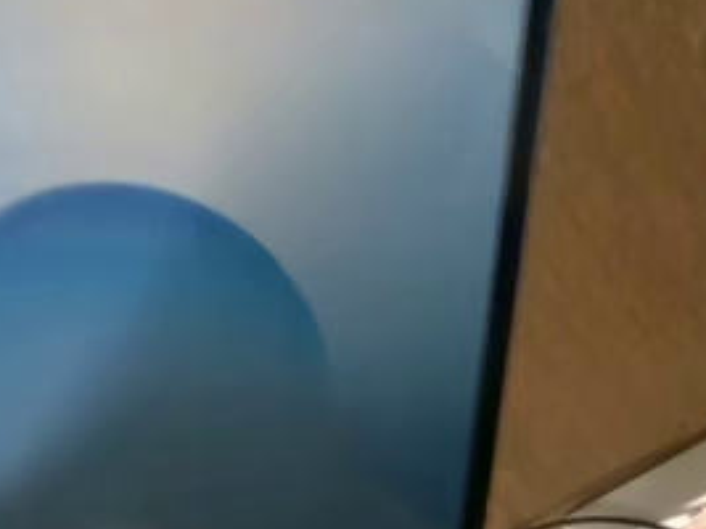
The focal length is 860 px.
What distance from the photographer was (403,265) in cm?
8.1

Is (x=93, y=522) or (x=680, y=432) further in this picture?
(x=680, y=432)

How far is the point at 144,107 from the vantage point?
75 millimetres

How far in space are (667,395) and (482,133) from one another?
14.70 inches

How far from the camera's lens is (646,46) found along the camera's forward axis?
0.941 ft

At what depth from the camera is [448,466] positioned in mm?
87

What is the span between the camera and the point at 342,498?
86mm

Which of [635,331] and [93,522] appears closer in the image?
[93,522]

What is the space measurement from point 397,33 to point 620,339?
32.7cm

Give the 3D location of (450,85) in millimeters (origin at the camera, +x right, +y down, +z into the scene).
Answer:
(8, -15, 77)

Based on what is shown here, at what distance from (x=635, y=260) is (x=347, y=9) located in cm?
29.6

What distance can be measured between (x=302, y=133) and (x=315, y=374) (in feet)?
0.07

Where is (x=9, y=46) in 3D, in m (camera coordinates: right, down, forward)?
(-0.030, -0.019, 0.072)

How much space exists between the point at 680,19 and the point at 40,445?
0.842 ft

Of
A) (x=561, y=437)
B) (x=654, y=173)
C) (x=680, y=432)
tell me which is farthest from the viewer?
(x=680, y=432)

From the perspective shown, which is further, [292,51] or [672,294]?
[672,294]

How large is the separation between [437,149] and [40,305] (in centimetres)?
3.9

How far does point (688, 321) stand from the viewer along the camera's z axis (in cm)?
38.8

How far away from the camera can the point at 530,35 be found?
0.08 metres

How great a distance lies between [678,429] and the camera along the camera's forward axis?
1.456 feet

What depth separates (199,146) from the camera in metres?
0.08

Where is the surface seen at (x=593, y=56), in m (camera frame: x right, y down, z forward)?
(0.070, -0.062, 0.283)

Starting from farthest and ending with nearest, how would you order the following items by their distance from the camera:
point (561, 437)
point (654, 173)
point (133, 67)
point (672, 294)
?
point (561, 437) → point (672, 294) → point (654, 173) → point (133, 67)
